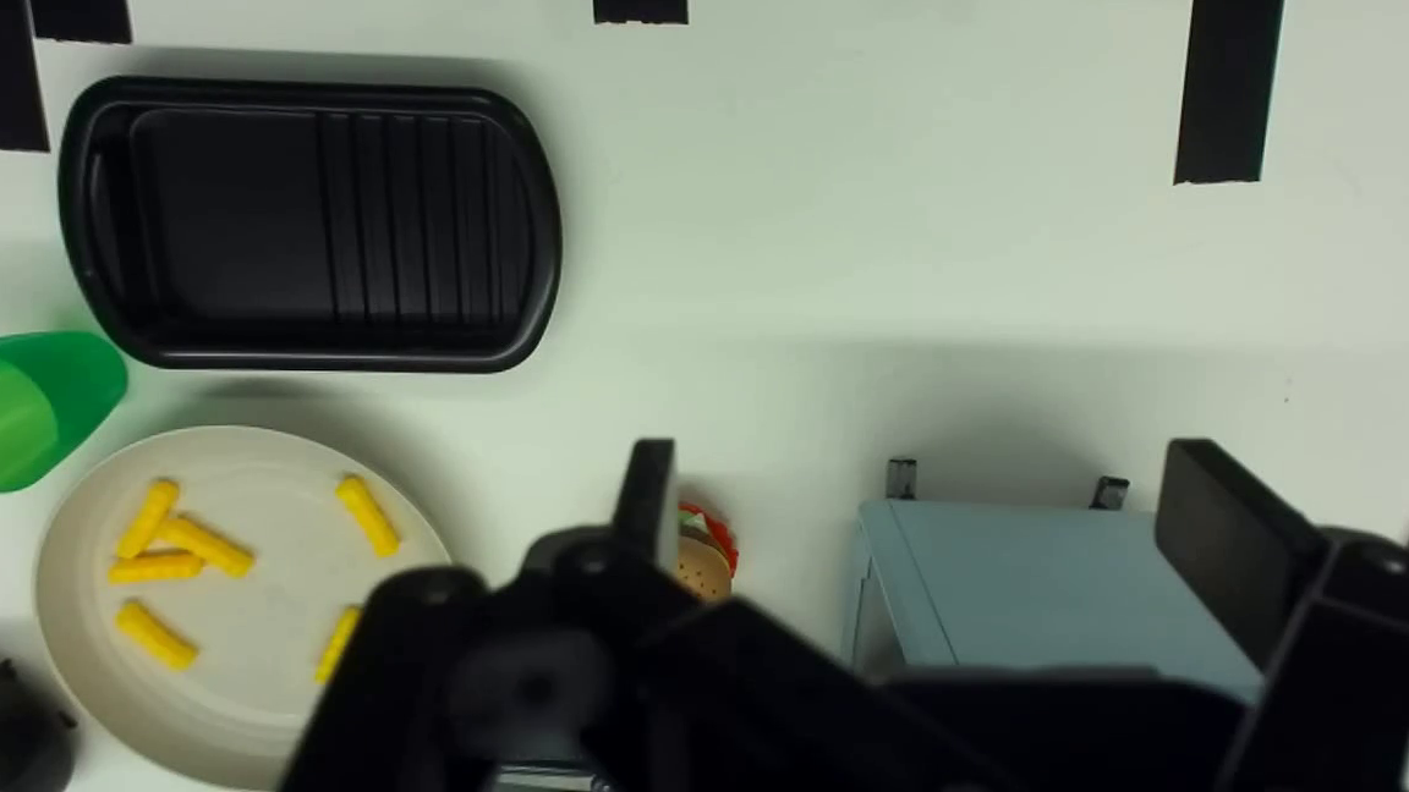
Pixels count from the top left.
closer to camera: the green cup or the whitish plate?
The green cup.
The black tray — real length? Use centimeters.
25.7 centimeters.
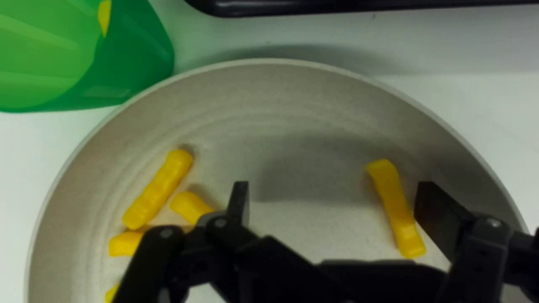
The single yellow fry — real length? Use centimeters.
5.6 centimeters.
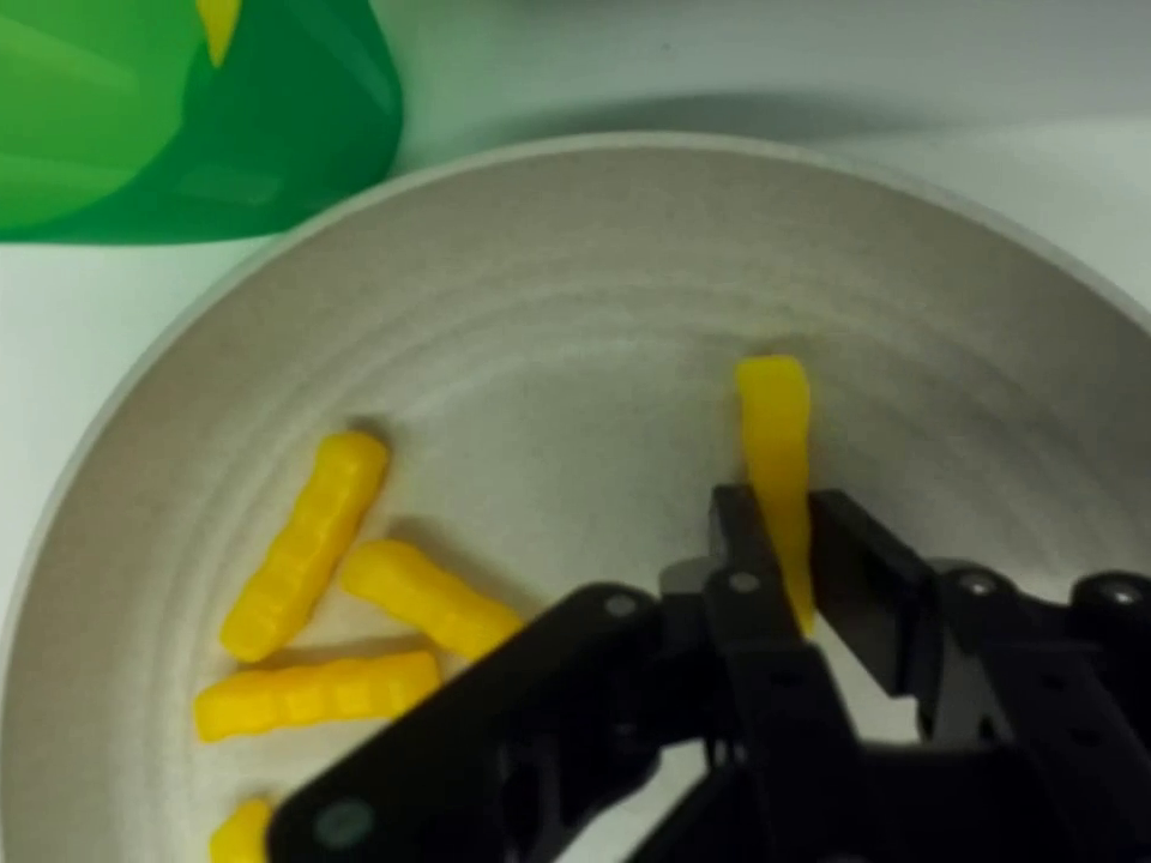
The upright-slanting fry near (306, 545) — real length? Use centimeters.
5.4 centimeters.
